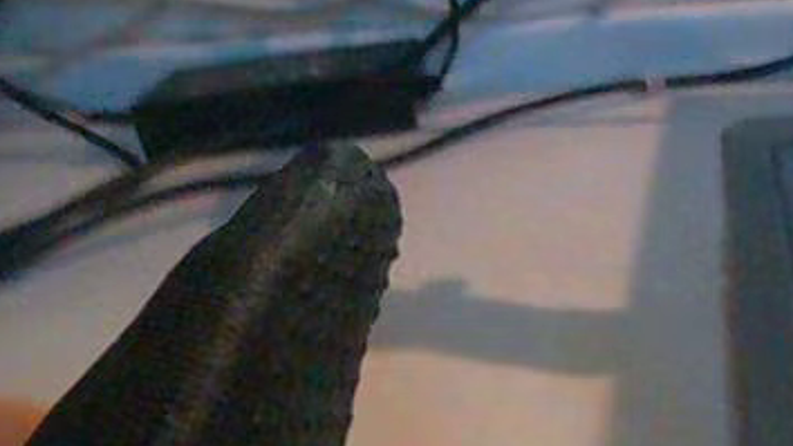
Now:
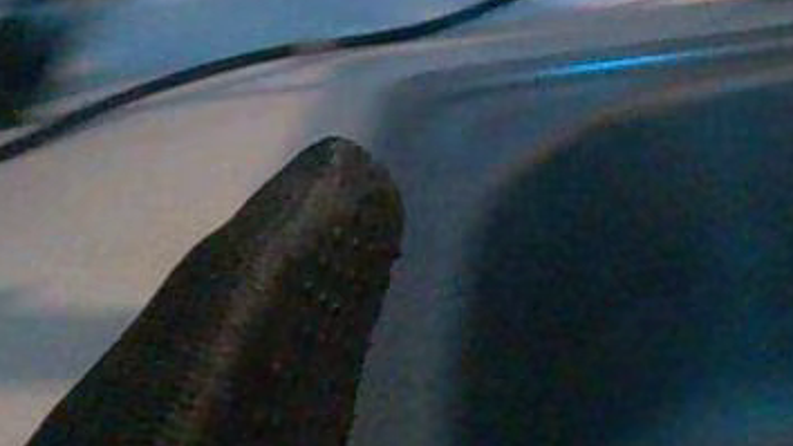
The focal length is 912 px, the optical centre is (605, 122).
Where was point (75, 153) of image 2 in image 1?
[456, 163]
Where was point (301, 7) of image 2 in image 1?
[638, 46]
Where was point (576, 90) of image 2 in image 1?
out of view
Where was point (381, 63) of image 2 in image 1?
[713, 103]
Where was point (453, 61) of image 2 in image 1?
[781, 107]
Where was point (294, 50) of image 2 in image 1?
[630, 85]
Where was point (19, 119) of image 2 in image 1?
[402, 129]
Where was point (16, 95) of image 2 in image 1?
[401, 108]
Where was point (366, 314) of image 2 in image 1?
on the gripper
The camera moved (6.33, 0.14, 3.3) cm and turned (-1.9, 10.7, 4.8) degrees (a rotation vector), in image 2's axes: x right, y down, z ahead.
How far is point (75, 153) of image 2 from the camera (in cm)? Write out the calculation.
Match in image 1: (456, 163)
Lens distortion: small
Corrected for the turn = (456, 163) rotated by (1.9, -10.7, -4.8) degrees = (277, 154)
Disparity in x = 277 - 75 = 202 px
Pixels from centre = 277 - 605 = -328 px
Depth = (focal length * move right - pixels from centre * move ahead) / disparity = (912 * 6.33 - (-328) * 3.3) / 202 = (5772.96 - (-1082.4)) / 202 = 6855.36 / 202 = 33.9 cm
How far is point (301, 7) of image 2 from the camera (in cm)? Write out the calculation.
Match in image 1: (638, 46)
Lens distortion: small
Corrected for the turn = (638, 46) rotated by (1.9, -10.7, -4.8) degrees = (459, 19)
Disparity in x = 459 - 301 = 158 px
Pixels from centre = 459 - 605 = -146 px
Depth = (focal length * move right - pixels from centre * move ahead) / disparity = (912 * 6.33 - (-146) * 3.3) / 158 = (5772.96 - (-481.8)) / 158 = 6254.76 / 158 = 39.6 cm
